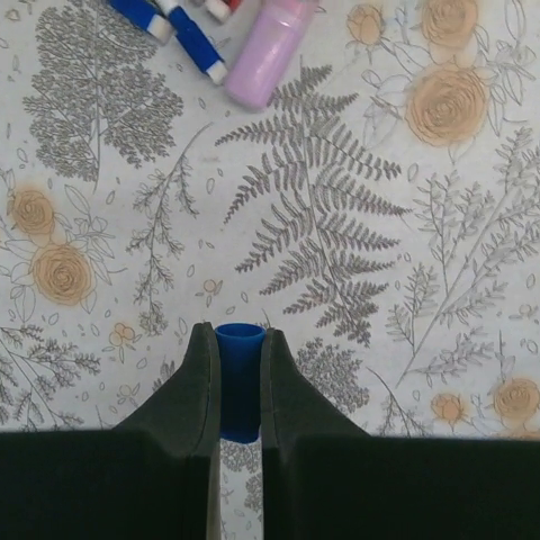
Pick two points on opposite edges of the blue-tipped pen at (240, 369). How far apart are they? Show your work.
Real size ≈ 3.3 cm
Edge pixels: (240, 323), (240, 442)
Apparent size = 442 − 323 = 119 px
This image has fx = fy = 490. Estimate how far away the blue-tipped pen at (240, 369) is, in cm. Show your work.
Distance from the camera = focal length × real size / apparent size = 490 × 3.3 / 119 = 13.6 cm
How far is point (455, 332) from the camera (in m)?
0.277
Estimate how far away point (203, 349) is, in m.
0.119
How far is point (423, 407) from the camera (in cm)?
29.3
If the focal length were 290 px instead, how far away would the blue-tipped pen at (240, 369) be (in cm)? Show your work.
Distance from the camera = focal length × real size / apparent size = 290 × 3.3 / 119 = 8.0 cm
